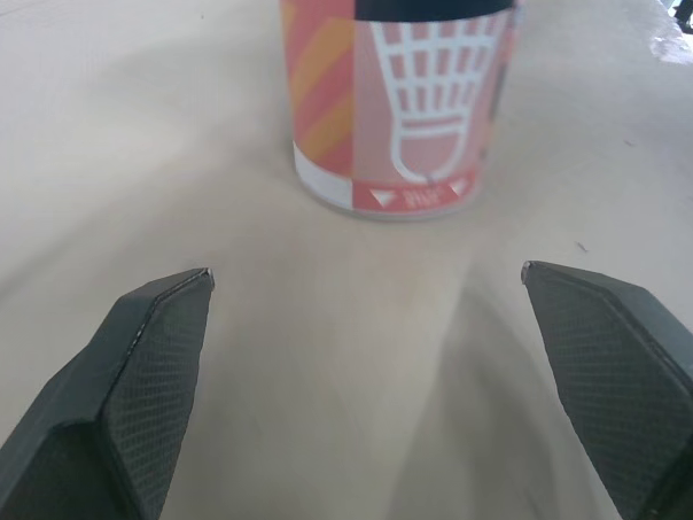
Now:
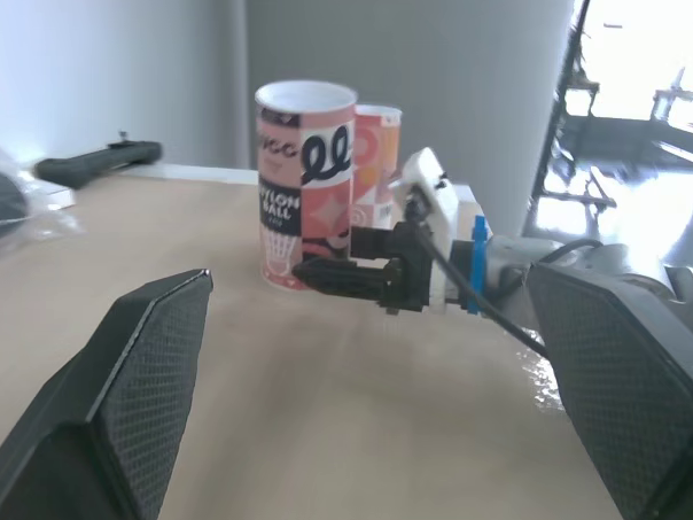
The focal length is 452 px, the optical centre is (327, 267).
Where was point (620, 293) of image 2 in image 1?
on the gripper
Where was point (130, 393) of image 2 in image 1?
on the gripper
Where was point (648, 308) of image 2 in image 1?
on the gripper
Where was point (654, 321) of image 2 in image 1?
on the gripper
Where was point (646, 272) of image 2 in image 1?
out of view
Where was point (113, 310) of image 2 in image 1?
on the gripper
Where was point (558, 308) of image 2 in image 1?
on the gripper
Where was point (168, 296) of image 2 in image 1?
on the gripper
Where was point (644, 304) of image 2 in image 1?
on the gripper
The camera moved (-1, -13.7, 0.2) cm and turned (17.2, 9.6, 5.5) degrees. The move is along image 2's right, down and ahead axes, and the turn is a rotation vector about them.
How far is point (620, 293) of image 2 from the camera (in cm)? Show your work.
Match in image 1: it moves with the camera, so can't triangulate
Estimated depth: about 7.5 cm
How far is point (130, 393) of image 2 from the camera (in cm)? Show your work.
Match in image 1: it moves with the camera, so can't triangulate
Estimated depth: about 6.3 cm
